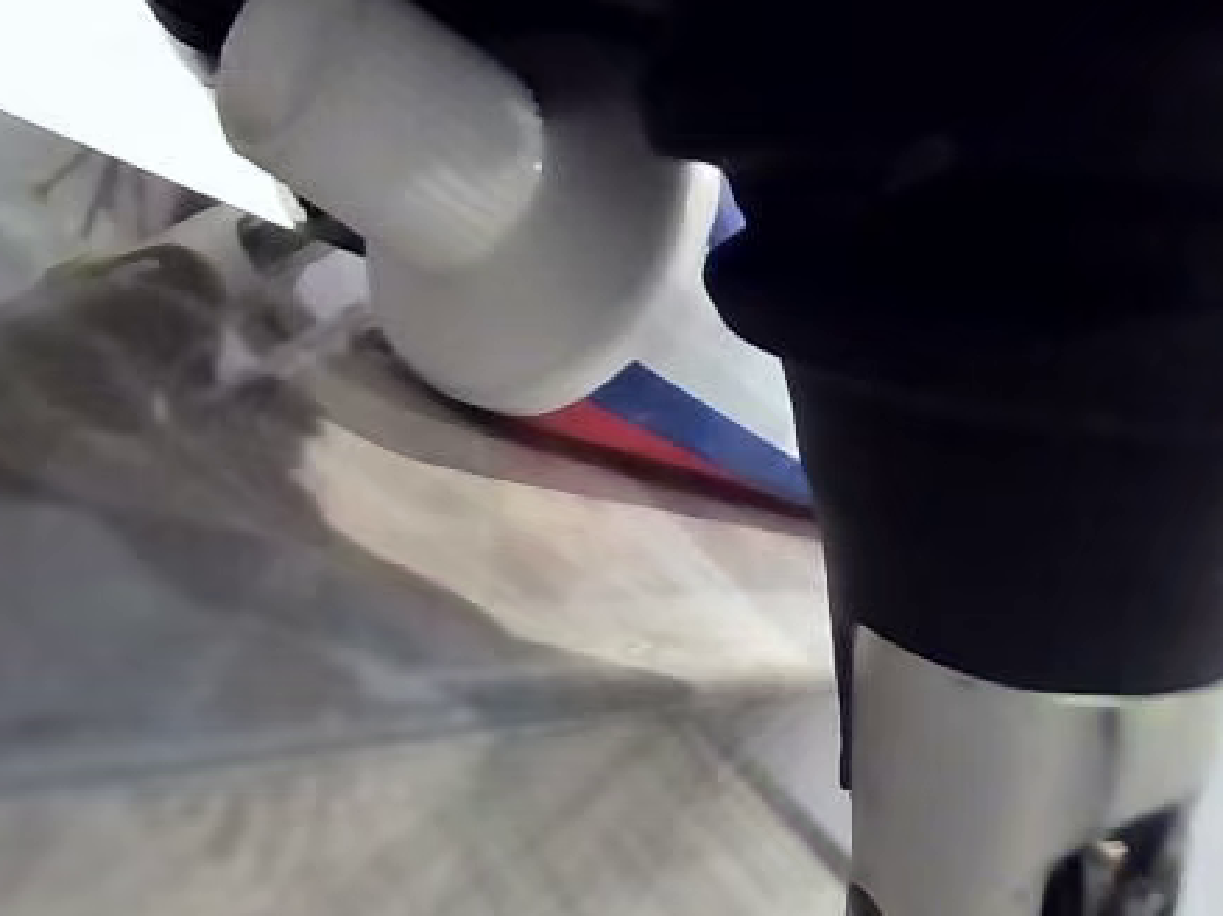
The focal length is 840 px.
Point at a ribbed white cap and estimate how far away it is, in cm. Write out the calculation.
Location: (347, 90)
Edge pixels: (237, 14), (522, 216)
Size in pixels = √((522 - 237)² + (216 - 14)²) = 349 px
Actual size ≈ 2.9 cm
Depth = focal length · actual size / size in pixels = 840 · 2.9 / 349 = 7.0 cm
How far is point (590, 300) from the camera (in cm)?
7.2
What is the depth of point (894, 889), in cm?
7.0
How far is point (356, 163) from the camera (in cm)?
6.9
